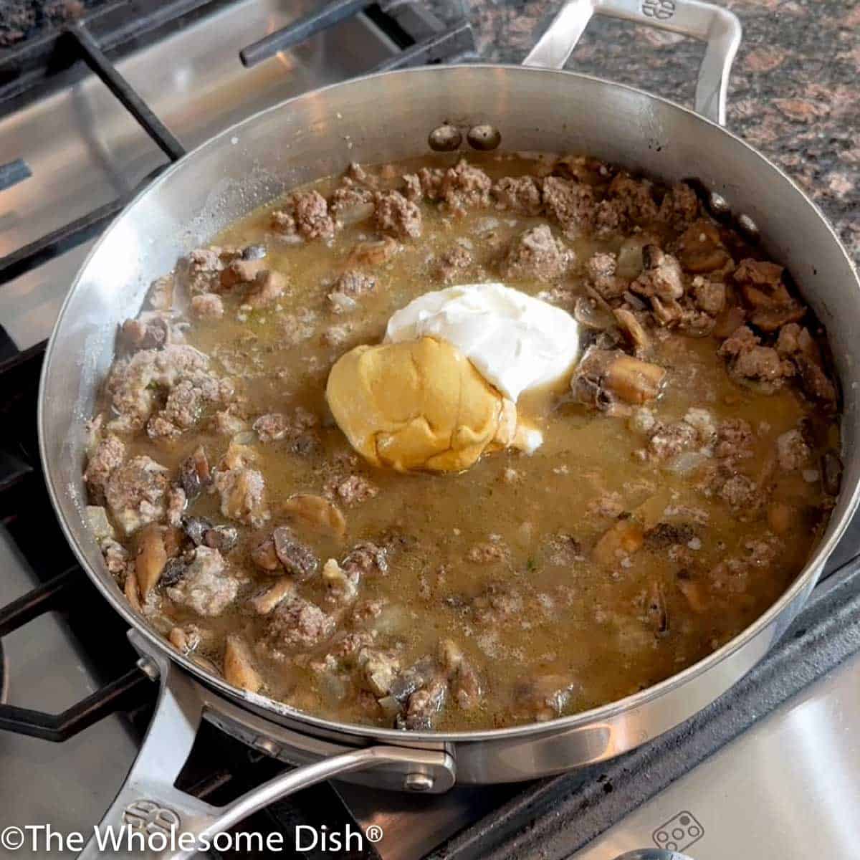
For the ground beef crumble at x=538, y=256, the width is 2.7 cm.
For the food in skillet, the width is 27.7 cm.
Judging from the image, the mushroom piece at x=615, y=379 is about 3.5 cm long.
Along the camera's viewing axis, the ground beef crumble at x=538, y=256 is 62.5 cm out.
